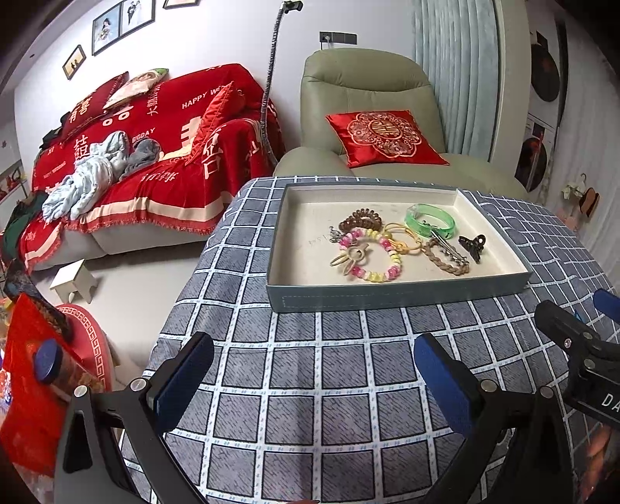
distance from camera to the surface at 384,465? 11.0 cm
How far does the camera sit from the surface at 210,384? 16.0 cm
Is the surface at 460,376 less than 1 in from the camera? No
